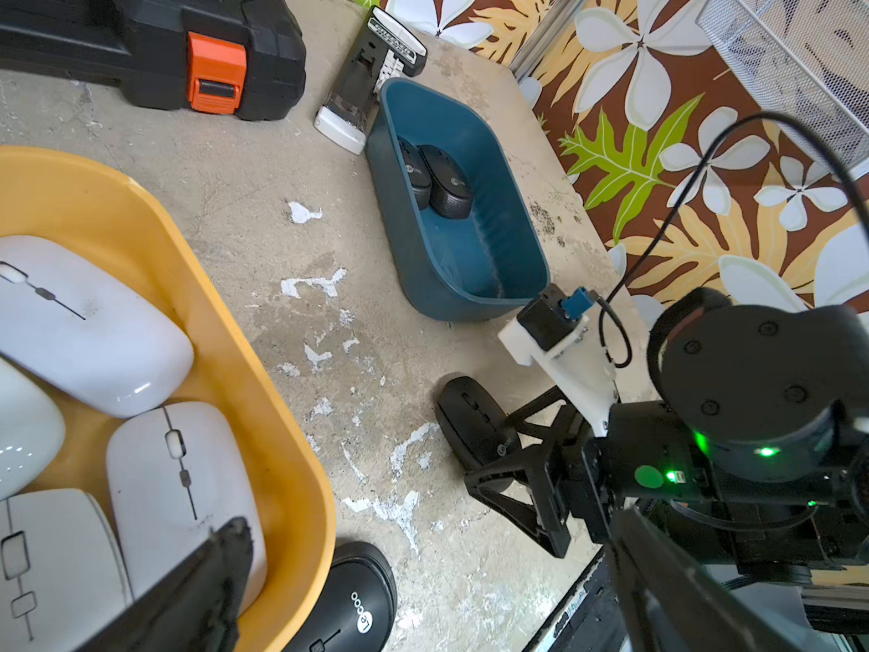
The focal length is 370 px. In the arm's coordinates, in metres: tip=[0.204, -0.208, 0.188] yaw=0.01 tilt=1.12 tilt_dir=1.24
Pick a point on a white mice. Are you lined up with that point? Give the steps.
White mice: pixel (17, 289)
Going straight down, the gripper lands at: (289, 552)
Gap right in the picture: about -0.148 m
Gap up in the picture: about 0.102 m
Picture right, in the arm's axes = (cos(yaw), sin(yaw)) = (cos(0.01), sin(0.01)) = (1.000, 0.010)
Picture up, in the arm's axes = (-sin(yaw), cos(yaw)) = (-0.010, 1.000)
Move = gap right * picture right + gap up * picture up = -0.148 * (1.000, 0.010) + 0.102 * (-0.010, 1.000) = (-0.149, 0.101) m
Target = tip + move = (0.204, -0.208) + (-0.149, 0.101) = (0.055, -0.107) m
Distance to move = sqrt((-0.149)^2 + 0.101^2) = 0.180 m
Lined up (within 0.02 m)? 0.180 >= 0.02, so no
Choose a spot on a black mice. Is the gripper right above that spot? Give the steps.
Black mice: pixel (452, 195)
Going straight down, the gripper lands at: (289, 552)
Gap right in the picture: about 0.112 m
Gap up in the picture: about 0.328 m
Picture right, in the arm's axes = (cos(yaw), sin(yaw)) = (cos(0.01), sin(0.01)) = (1.000, 0.010)
Picture up, in the arm's axes = (-sin(yaw), cos(yaw)) = (-0.010, 1.000)
Move = gap right * picture right + gap up * picture up = 0.112 * (1.000, 0.010) + 0.328 * (-0.010, 1.000) = (0.109, 0.329) m
Target = tip + move = (0.204, -0.208) + (0.109, 0.329) = (0.313, 0.121) m
Distance to move = sqrt(0.109^2 + 0.329^2) = 0.347 m
Lined up (within 0.02 m)? 0.347 >= 0.02, so no
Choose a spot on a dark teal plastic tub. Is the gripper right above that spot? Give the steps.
Dark teal plastic tub: pixel (471, 264)
Going straight down, the gripper lands at: (289, 552)
Gap right in the picture: about 0.159 m
Gap up in the picture: about 0.276 m
Picture right, in the arm's axes = (cos(yaw), sin(yaw)) = (cos(0.01), sin(0.01)) = (1.000, 0.010)
Picture up, in the arm's axes = (-sin(yaw), cos(yaw)) = (-0.010, 1.000)
Move = gap right * picture right + gap up * picture up = 0.159 * (1.000, 0.010) + 0.276 * (-0.010, 1.000) = (0.156, 0.278) m
Target = tip + move = (0.204, -0.208) + (0.156, 0.278) = (0.360, 0.070) m
Distance to move = sqrt(0.156^2 + 0.278^2) = 0.319 m
Lined up (within 0.02 m)? 0.319 >= 0.02, so no
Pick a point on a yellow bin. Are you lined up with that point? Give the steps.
Yellow bin: pixel (98, 213)
Going straight down, the gripper lands at: (289, 552)
Gap right in the picture: about -0.135 m
Gap up in the picture: about 0.151 m
Picture right, in the arm's axes = (cos(yaw), sin(yaw)) = (cos(0.01), sin(0.01)) = (1.000, 0.010)
Picture up, in the arm's axes = (-sin(yaw), cos(yaw)) = (-0.010, 1.000)
Move = gap right * picture right + gap up * picture up = -0.135 * (1.000, 0.010) + 0.151 * (-0.010, 1.000) = (-0.137, 0.150) m
Target = tip + move = (0.204, -0.208) + (-0.137, 0.150) = (0.067, -0.058) m
Distance to move = sqrt((-0.137)^2 + 0.150^2) = 0.203 m
Lined up (within 0.02 m)? 0.203 >= 0.02, so no
